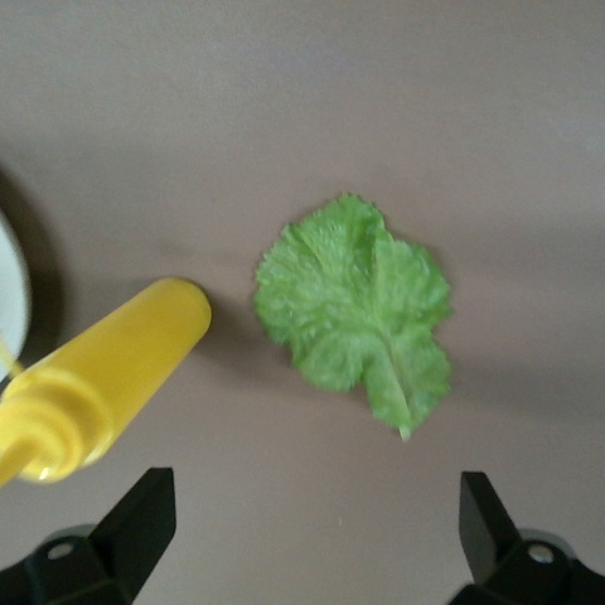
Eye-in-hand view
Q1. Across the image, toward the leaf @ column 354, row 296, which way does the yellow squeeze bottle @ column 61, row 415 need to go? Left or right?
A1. Right.

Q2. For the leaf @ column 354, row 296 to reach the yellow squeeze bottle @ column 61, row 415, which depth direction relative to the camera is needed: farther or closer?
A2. Closer.

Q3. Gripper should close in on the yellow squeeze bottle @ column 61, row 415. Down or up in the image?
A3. Up.

